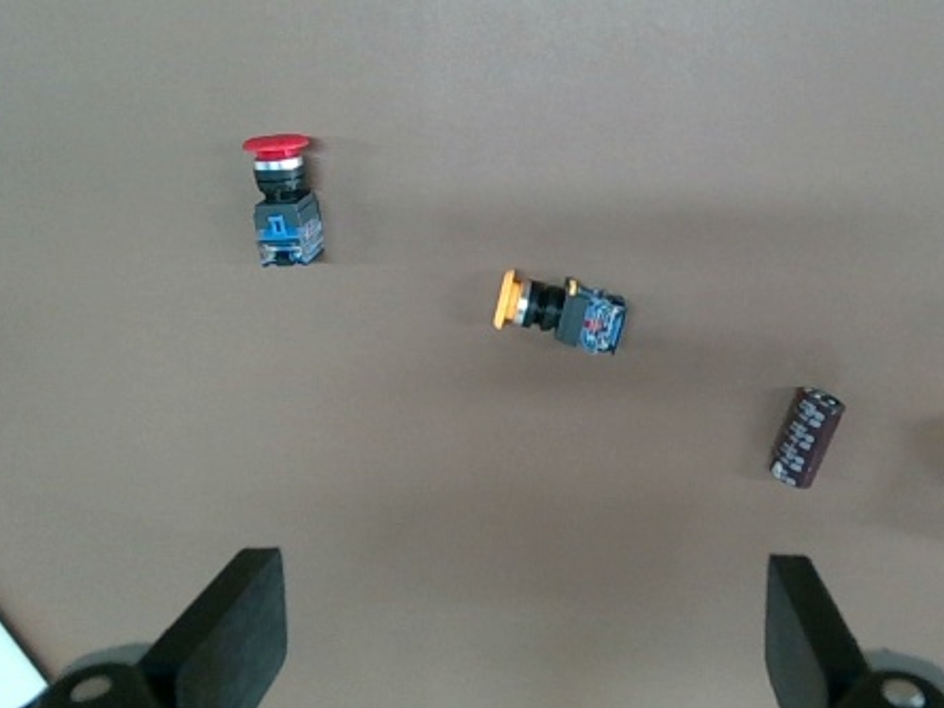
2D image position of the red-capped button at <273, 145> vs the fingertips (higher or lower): Higher.
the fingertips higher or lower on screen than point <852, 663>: Higher.
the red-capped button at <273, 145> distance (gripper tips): 395 mm.
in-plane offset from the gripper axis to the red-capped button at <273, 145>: 174 mm left and 99 mm up.
